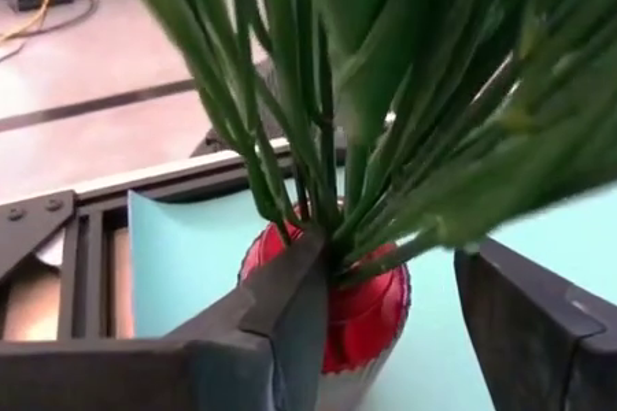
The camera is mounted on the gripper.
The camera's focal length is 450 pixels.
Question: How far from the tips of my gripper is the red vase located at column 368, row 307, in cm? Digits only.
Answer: 1.6

